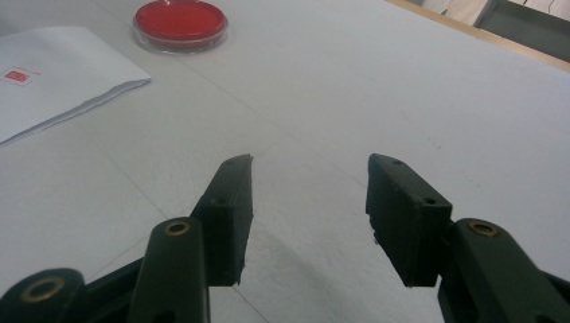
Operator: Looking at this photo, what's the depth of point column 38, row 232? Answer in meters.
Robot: 0.132 m
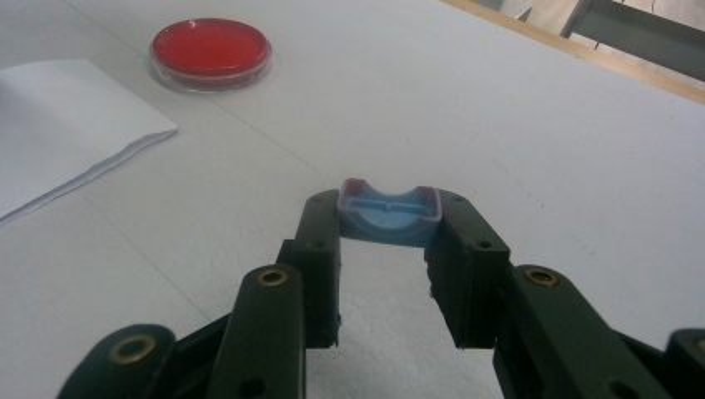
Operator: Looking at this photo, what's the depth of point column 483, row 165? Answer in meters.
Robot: 0.223 m
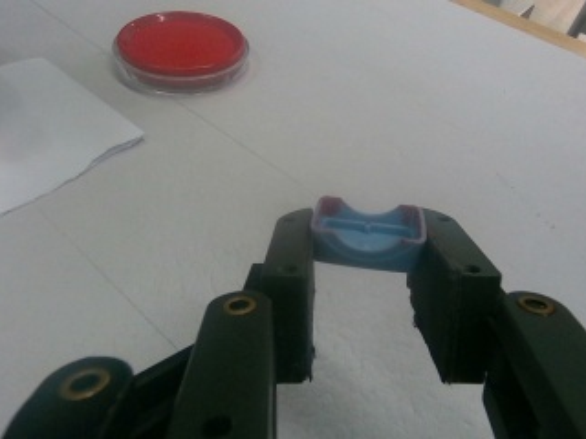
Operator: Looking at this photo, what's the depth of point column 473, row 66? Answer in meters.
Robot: 0.291 m
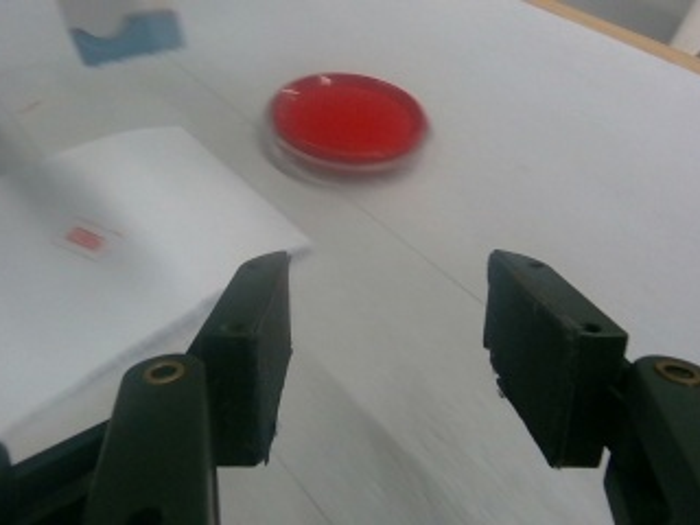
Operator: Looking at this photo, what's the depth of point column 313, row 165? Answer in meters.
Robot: 0.210 m
